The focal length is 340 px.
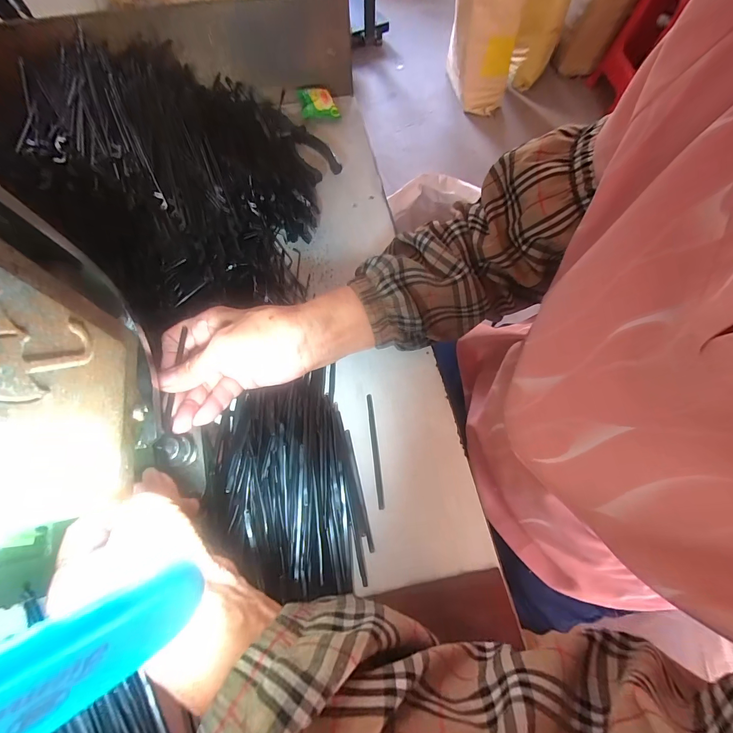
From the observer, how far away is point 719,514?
155 millimetres

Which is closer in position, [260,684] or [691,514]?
[260,684]

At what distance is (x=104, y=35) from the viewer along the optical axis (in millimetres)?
400

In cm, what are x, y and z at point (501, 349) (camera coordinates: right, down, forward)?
(17.0, -2.2, 41.9)

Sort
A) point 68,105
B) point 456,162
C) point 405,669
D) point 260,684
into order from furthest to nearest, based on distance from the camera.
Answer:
1. point 456,162
2. point 68,105
3. point 405,669
4. point 260,684

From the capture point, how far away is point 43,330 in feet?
0.403

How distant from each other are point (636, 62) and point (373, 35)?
55.16 inches

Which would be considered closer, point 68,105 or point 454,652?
point 454,652

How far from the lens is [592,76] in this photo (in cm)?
169.8

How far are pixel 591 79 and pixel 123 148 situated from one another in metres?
2.352

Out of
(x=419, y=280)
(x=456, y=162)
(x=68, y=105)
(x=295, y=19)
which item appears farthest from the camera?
(x=456, y=162)

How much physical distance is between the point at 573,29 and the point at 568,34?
0.092ft

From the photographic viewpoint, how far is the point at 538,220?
0.248 meters

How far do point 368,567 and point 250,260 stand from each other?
314mm

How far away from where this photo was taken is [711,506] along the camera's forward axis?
0.518ft

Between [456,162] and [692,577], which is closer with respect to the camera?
[692,577]

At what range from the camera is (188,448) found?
26.4 centimetres

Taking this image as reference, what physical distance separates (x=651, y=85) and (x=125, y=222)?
0.394 meters

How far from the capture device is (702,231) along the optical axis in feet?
0.546

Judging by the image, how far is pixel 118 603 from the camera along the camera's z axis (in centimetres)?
9.3

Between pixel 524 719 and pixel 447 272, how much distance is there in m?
0.269

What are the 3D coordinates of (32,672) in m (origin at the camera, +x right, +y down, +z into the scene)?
(-0.073, 0.067, 0.077)

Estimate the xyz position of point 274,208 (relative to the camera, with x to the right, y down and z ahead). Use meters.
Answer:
(-0.104, -0.180, 0.381)
